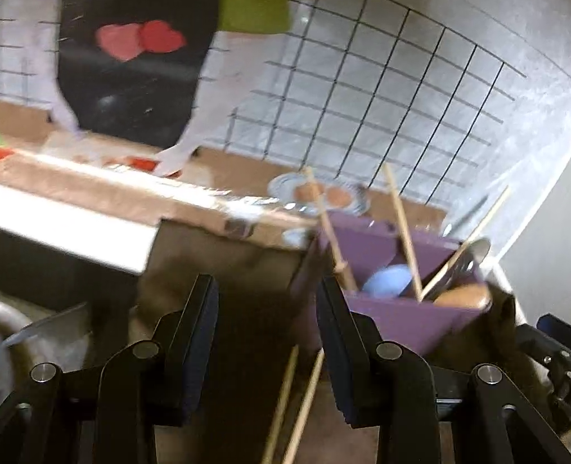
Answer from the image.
Between point column 90, row 134 and point column 382, row 389, which is nearer the lens? -> point column 382, row 389
At what distance from the camera does point column 14, row 400 appear (inches)? -> around 2.1 inches
Distance from point column 90, row 134 to point column 362, row 29 (inches)? -> around 11.7 inches
